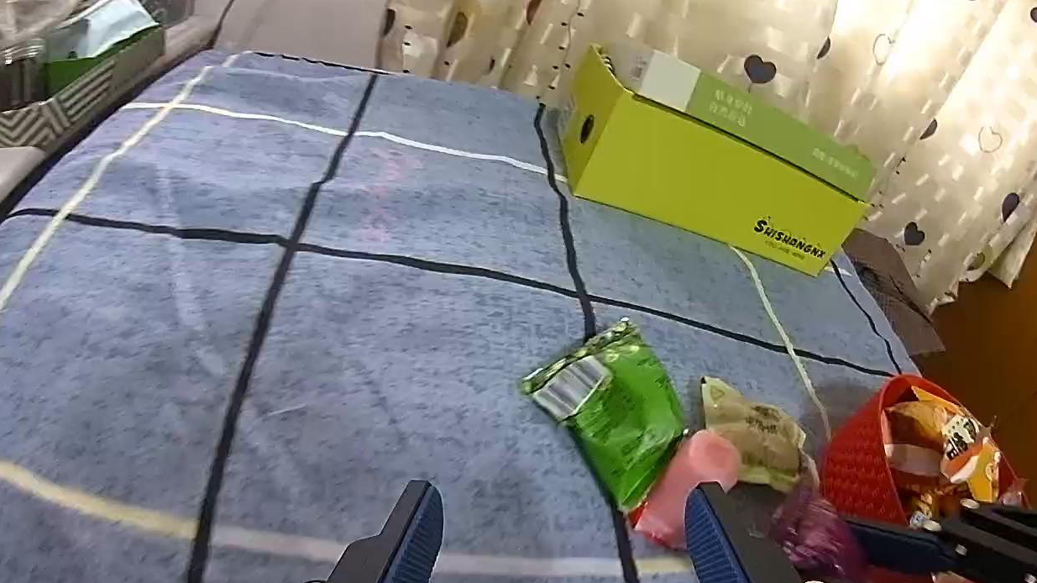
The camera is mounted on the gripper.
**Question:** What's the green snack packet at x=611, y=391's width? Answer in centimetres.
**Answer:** around 6.7 cm

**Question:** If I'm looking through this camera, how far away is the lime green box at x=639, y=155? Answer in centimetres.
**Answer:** around 36.6 cm

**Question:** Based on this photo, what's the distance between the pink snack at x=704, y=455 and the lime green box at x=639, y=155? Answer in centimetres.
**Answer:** around 25.6 cm

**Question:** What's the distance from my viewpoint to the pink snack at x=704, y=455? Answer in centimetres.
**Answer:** around 19.9 cm

